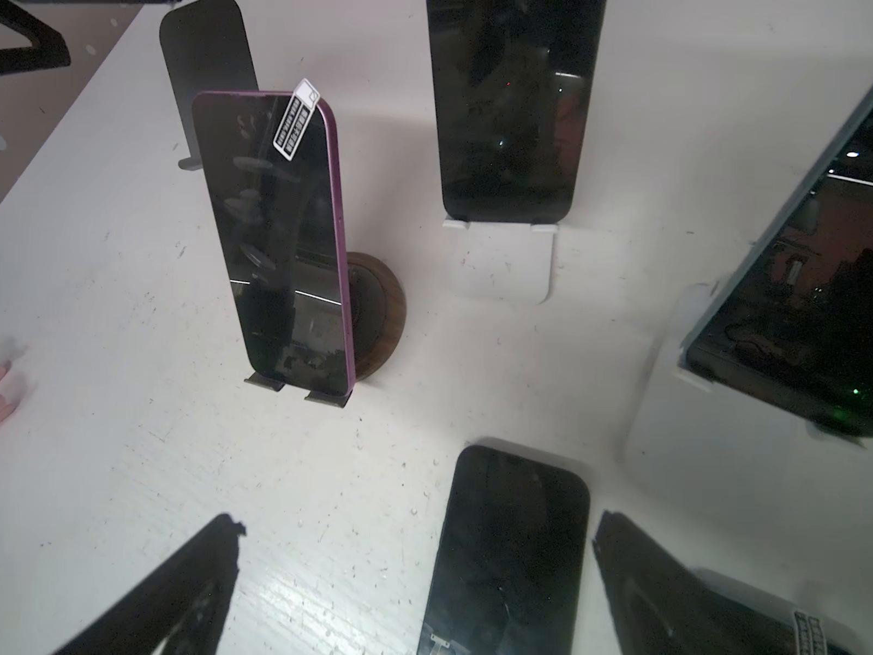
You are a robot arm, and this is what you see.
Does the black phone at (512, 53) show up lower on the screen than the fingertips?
no
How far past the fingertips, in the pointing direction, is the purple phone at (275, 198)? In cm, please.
around 11.4 cm
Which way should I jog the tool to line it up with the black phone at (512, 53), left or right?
right
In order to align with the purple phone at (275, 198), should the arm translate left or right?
left
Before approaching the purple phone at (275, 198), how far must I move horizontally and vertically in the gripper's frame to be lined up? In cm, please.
left: 6.9 cm and up: 6.0 cm
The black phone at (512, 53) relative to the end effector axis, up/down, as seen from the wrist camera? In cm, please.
up: 11.5 cm
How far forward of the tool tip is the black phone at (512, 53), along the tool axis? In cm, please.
around 12.9 cm
